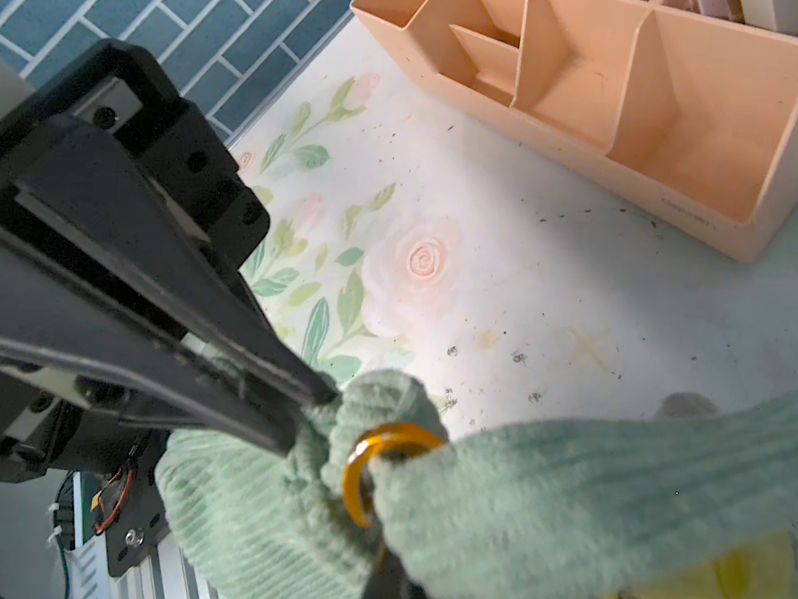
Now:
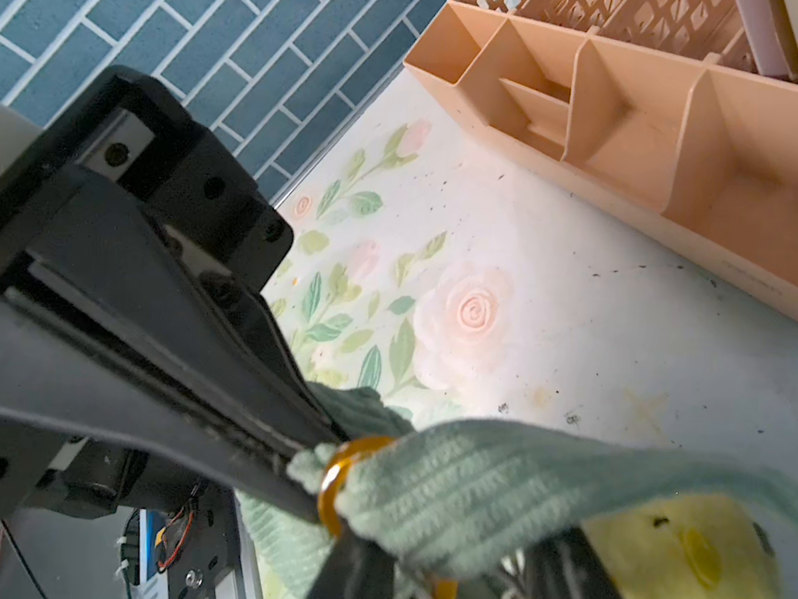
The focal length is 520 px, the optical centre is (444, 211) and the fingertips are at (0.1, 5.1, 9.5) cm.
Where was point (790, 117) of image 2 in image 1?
[728, 56]
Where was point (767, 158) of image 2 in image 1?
[705, 99]
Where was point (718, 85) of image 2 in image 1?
[662, 26]
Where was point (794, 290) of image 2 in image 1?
[728, 223]
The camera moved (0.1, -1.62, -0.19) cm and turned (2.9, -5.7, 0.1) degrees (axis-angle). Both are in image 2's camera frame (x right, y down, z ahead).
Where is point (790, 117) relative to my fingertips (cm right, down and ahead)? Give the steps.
Same point in image 1: (728, 56)
Lens distortion: small, but non-square pixels can throw off triangulation
Depth ≈ 23.9 cm
Right of the camera ≈ 15.9 cm
Down from the camera ≈ -4.1 cm
Offset = (right, down, depth) - fingertips = (15.9, -4.1, 23.9) - (0.1, 5.1, 9.5) = (15.8, -9.2, 14.4) cm
Between the fingers? no
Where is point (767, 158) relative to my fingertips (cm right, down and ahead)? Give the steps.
Same point in image 1: (705, 99)
Lens distortion: small, but non-square pixels can throw off triangulation
Depth ≈ 27.8 cm
Right of the camera ≈ 17.3 cm
Down from the camera ≈ -2.6 cm
Offset = (right, down, depth) - fingertips = (17.3, -2.6, 27.8) - (0.1, 5.1, 9.5) = (17.2, -7.7, 18.3) cm
Between the fingers? no
